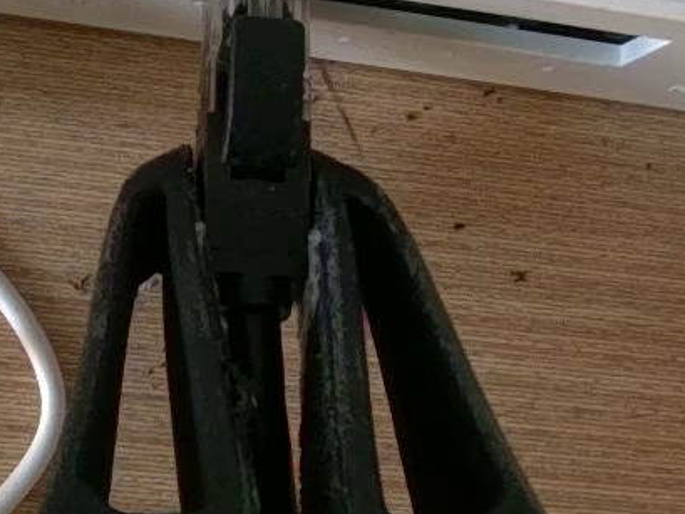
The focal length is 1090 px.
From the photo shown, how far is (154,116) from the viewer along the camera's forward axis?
0.15 m

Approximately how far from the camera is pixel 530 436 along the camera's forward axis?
0.15 meters

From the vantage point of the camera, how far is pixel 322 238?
112mm

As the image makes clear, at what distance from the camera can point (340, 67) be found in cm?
15.3

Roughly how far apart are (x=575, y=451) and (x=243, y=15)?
7.8cm

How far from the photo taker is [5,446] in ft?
0.45

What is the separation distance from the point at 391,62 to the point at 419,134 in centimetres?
1.1

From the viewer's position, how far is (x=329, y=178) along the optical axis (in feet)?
0.38

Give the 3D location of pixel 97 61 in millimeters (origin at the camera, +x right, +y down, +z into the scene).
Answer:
(-34, -27, 145)

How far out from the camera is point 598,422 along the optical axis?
15.8 cm

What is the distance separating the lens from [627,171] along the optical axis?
0.532ft

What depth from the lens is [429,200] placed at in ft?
0.51

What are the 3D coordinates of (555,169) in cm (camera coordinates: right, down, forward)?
(2.9, -1.2, 15.9)

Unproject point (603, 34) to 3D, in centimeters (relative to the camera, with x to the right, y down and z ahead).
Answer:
(3.2, -2.8, 14.4)
